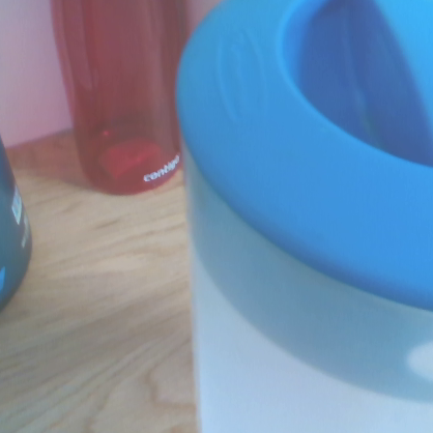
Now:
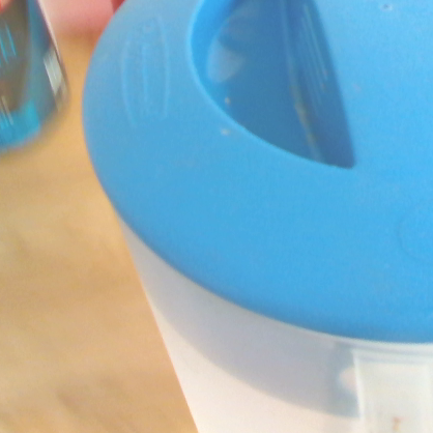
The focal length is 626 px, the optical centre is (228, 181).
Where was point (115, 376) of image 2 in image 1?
out of view
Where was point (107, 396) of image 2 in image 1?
out of view
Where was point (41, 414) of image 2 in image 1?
out of view
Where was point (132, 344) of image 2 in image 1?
out of view
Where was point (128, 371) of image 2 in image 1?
out of view
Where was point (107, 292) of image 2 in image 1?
out of view
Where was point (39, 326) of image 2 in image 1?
out of view
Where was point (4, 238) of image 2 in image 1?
out of view
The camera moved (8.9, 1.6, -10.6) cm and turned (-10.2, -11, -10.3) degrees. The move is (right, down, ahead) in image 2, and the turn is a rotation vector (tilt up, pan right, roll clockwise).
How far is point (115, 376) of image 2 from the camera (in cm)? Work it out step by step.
In image 1: out of view, so can't triangulate
Depth by eye ≈ 41.0 cm
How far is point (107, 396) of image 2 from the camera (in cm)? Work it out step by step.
In image 1: out of view, so can't triangulate
Depth by eye ≈ 40.3 cm
